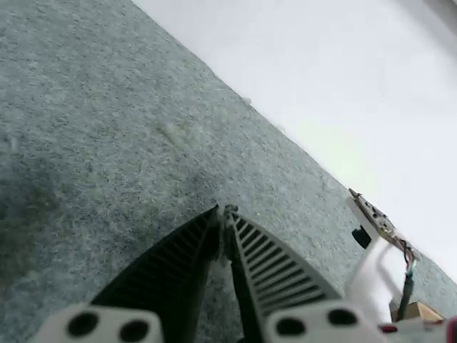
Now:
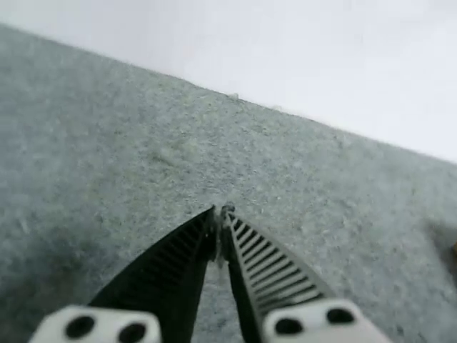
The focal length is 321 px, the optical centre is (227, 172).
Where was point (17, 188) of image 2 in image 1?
[14, 102]
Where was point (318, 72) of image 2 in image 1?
[330, 113]
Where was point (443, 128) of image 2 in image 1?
[412, 206]
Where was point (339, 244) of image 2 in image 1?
hidden
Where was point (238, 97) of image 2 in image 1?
[250, 103]
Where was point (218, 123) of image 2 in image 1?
[225, 121]
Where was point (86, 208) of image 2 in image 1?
[79, 151]
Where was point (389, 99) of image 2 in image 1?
[378, 163]
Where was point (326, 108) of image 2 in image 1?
[322, 148]
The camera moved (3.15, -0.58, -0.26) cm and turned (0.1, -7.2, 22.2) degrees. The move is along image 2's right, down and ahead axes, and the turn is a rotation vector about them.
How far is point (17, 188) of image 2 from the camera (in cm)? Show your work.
Same point in image 1: (14, 102)
Lens distortion: small
Corrected for the turn = (14, 102) rotated by (-0.1, 7.2, -22.2) degrees = (58, 180)
Parallax in x = 58 - 17 = 41 px
Pixels from centre = 58 - 227 = -169 px
Depth = (focal length * move right - pixels from centre * move ahead) / parallax = (321 * 3.15 - (-169) * (-0.26)) / 41 = (1011.15 - 43.94) / 41 = 967.21 / 41 = 23.6 cm
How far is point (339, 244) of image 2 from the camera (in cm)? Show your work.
Same point in image 1: hidden, so can't triangulate
Depth by eye ~ 28.3 cm
